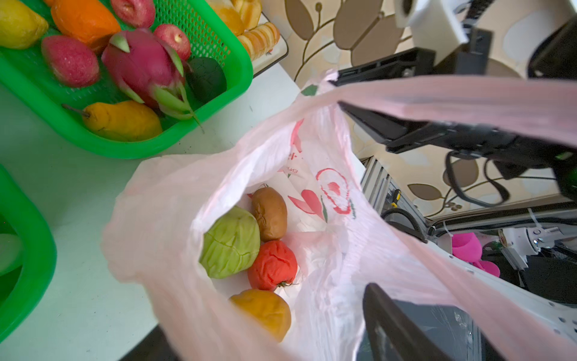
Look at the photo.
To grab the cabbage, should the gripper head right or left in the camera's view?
left
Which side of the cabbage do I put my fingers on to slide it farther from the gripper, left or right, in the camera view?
right
